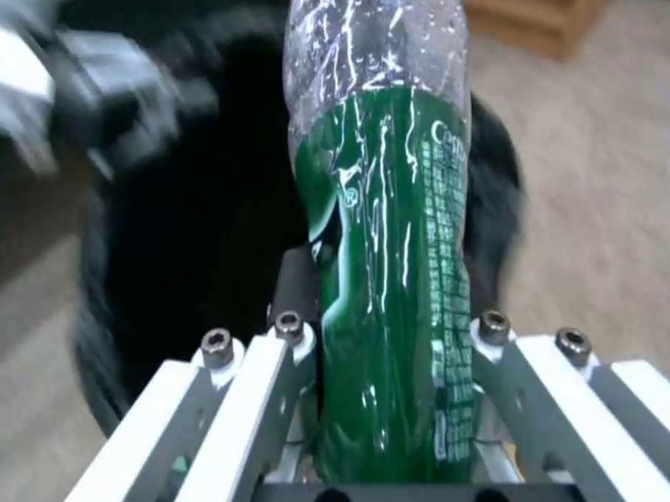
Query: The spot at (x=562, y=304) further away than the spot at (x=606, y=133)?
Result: no
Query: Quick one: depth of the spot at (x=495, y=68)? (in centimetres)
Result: about 93.3 centimetres
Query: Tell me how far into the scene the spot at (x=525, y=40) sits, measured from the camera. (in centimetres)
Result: about 90.5 centimetres
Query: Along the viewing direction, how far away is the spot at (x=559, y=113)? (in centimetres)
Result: about 79.3 centimetres
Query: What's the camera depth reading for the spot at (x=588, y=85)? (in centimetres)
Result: about 83.6 centimetres
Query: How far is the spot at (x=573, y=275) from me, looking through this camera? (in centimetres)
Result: about 56.2 centimetres
